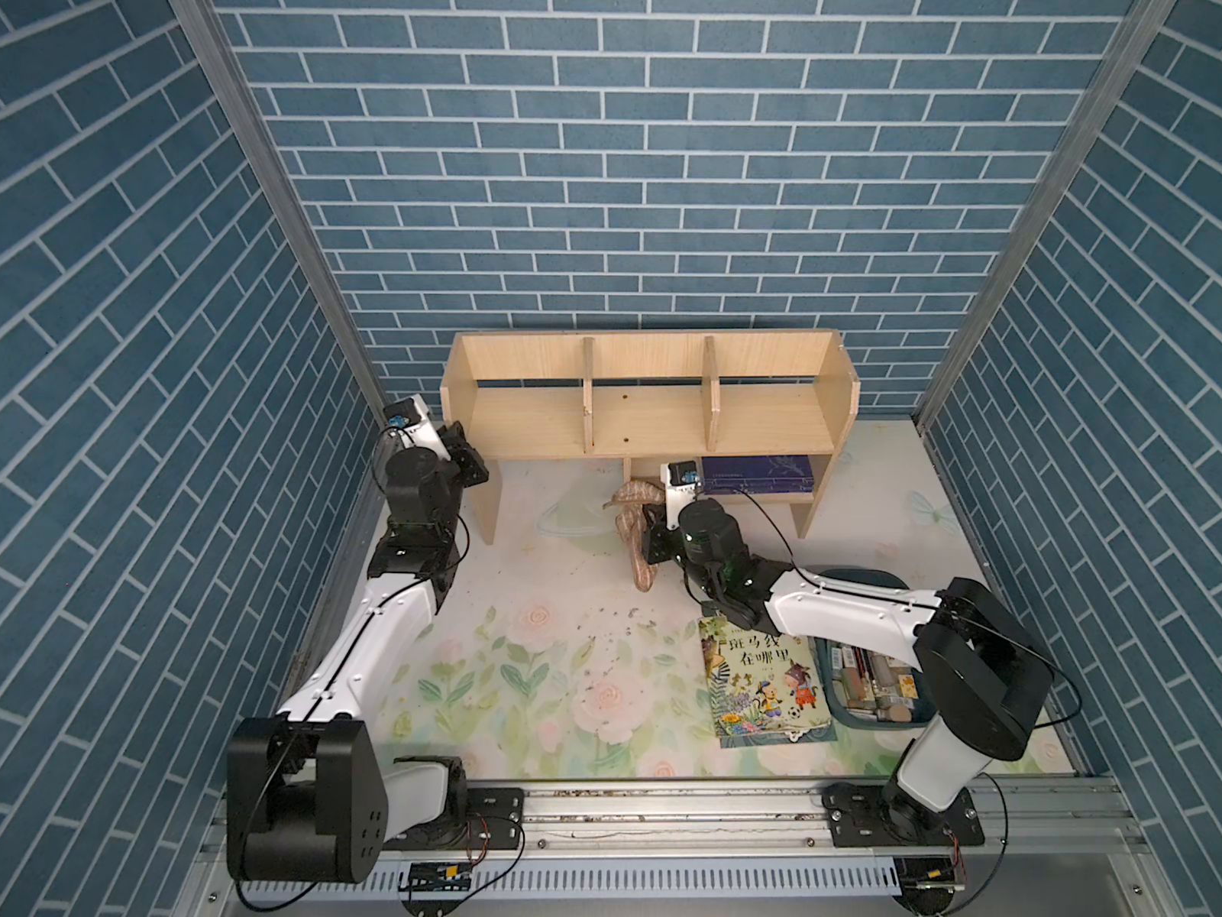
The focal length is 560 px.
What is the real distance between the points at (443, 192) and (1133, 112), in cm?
98.4
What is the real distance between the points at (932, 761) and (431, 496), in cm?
59.9
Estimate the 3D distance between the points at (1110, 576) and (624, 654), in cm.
70.8
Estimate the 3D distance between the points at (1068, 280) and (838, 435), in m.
0.44
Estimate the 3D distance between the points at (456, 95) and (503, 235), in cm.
21.0
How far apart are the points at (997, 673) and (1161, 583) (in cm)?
42.1
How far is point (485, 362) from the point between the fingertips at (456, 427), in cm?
12.6
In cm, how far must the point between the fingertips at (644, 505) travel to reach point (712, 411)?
18.6
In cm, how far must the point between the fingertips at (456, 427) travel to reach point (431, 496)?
21.4
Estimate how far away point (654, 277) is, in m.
1.01
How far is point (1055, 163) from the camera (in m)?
0.85
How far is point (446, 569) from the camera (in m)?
0.61
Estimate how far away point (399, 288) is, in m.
1.02
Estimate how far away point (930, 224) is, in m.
0.94
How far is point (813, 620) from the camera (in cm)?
59.2
